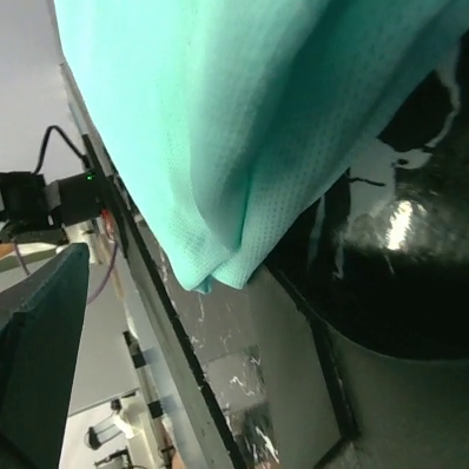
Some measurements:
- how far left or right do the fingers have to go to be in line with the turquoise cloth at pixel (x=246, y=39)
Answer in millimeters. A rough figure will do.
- The lateral move that lines the hand up with the turquoise cloth is 12 mm right.
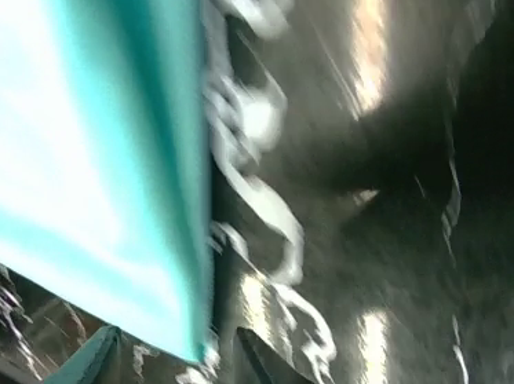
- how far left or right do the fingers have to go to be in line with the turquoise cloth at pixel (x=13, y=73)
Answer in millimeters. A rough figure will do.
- The lateral move that lines the hand up with the turquoise cloth is 53 mm left.
